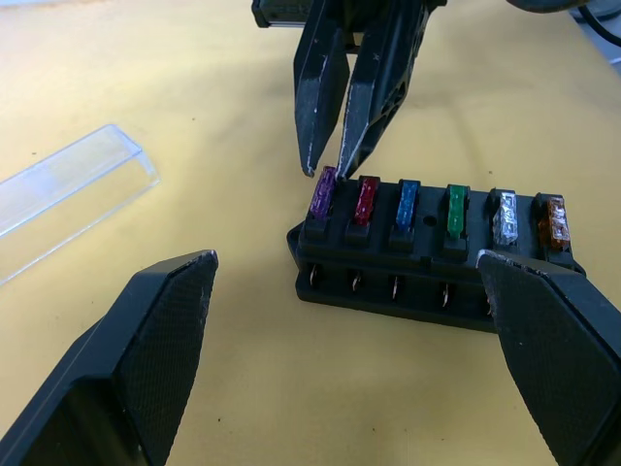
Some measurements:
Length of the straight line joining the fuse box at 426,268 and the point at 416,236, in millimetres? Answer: 12 mm
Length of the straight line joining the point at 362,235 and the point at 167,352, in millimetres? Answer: 82 mm
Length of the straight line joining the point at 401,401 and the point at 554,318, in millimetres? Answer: 74 mm
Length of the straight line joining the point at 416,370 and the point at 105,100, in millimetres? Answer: 259 mm
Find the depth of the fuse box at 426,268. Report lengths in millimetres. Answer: 135 mm
